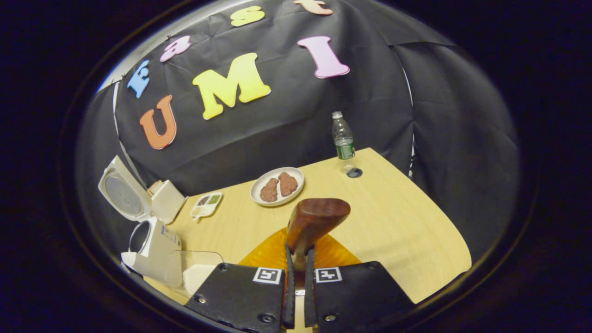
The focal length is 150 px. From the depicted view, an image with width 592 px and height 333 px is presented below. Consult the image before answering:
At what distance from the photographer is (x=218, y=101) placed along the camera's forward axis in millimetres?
565

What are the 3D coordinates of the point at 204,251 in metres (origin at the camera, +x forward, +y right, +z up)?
(0.320, -0.280, -0.283)

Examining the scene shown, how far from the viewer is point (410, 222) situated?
0.242 metres

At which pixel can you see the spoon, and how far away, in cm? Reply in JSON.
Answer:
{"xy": [314, 222], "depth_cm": 7.2}

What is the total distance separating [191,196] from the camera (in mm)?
684

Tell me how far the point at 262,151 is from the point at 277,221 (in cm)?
41.1

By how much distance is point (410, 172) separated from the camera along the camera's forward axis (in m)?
0.824

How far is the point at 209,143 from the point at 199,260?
59.5cm

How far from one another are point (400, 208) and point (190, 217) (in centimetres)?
76.8

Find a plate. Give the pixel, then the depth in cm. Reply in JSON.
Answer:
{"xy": [277, 186], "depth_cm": 53.5}

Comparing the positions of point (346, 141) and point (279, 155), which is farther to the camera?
point (279, 155)

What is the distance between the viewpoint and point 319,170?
1.826ft

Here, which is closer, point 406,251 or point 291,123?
point 406,251

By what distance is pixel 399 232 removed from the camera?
234mm

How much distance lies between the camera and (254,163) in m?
0.708

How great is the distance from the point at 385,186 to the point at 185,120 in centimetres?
91.9

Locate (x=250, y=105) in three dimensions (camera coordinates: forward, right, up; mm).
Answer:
(590, -206, 328)

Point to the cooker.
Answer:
(155, 249)

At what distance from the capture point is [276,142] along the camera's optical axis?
0.672 meters

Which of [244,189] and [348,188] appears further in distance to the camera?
[244,189]
